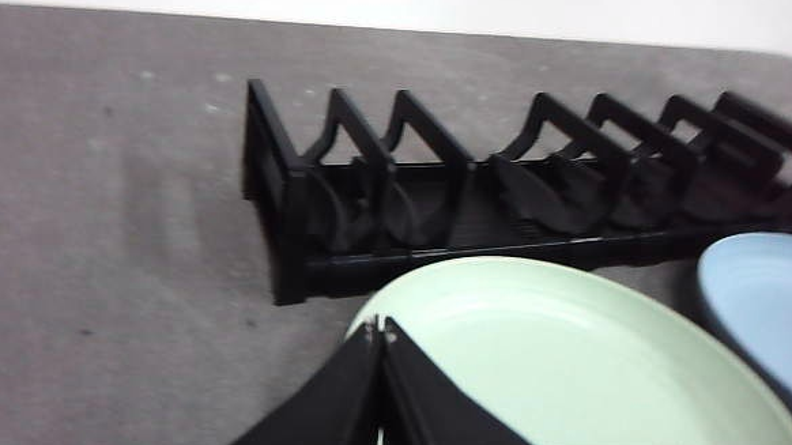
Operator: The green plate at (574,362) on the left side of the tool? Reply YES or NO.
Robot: NO
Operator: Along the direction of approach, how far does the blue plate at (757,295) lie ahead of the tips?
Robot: Roughly 24.4 centimetres
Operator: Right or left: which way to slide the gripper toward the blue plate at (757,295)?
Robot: Right
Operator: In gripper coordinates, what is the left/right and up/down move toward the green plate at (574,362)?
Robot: Right by 10.1 centimetres and down by 11.2 centimetres
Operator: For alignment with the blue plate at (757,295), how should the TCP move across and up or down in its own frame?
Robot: Right by 24.6 centimetres and down by 12.0 centimetres
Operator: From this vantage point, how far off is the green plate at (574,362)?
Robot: Roughly 32.0 centimetres
